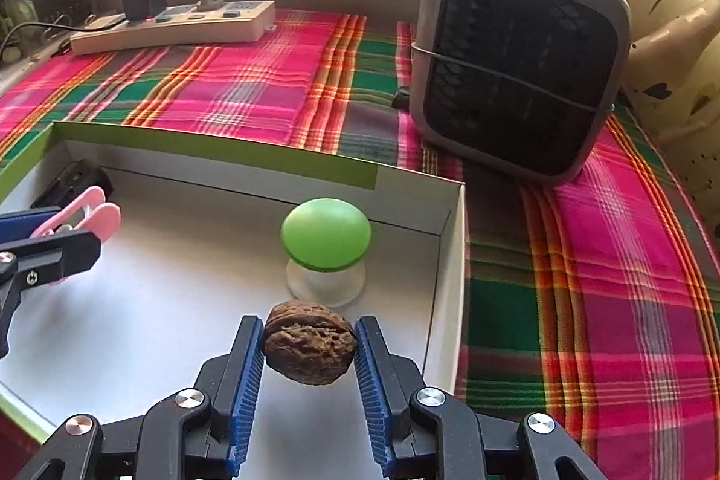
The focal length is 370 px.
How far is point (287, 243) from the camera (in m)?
0.133
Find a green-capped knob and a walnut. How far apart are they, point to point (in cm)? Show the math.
Green-capped knob: at (325, 236), depth ≈ 13.3 cm
Walnut: at (308, 342), depth ≈ 10.6 cm
Gap in the image plane ≈ 3.2 cm
Depth gap = 13.3 - 10.6 = 2.7 cm
Total distance = √(gap in the image plane² + depth gap²) = √(3.2² + 2.7²) = 4.2 cm
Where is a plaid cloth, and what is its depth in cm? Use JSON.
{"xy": [601, 318], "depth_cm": 13.9}
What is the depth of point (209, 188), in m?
0.192
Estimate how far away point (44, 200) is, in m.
0.163
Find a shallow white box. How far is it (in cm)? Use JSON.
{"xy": [111, 340], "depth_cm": 13.9}
